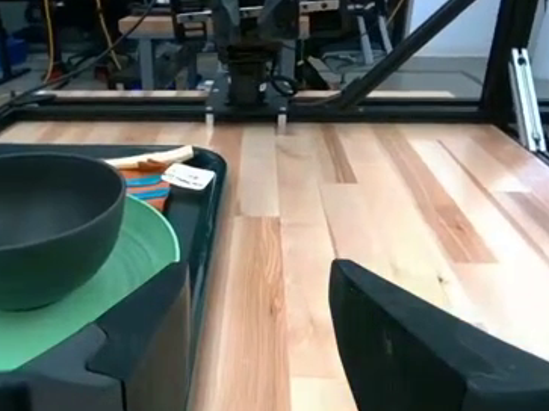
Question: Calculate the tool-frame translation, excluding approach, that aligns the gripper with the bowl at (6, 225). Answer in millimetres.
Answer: left 173 millimetres; down 91 millimetres

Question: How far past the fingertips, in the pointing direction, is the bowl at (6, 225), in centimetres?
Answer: 24.4 centimetres

